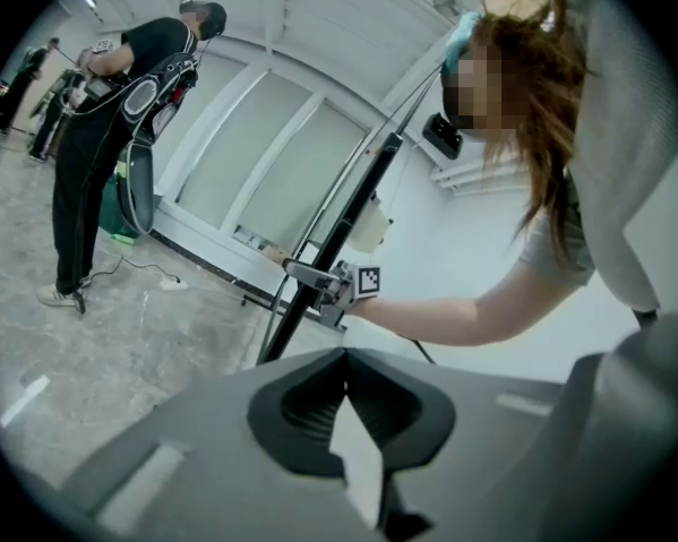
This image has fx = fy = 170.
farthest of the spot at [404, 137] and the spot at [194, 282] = The spot at [404, 137]
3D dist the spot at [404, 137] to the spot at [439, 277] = 1.88 meters
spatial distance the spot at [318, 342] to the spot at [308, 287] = 1.40 meters
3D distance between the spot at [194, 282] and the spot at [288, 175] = 1.43 meters
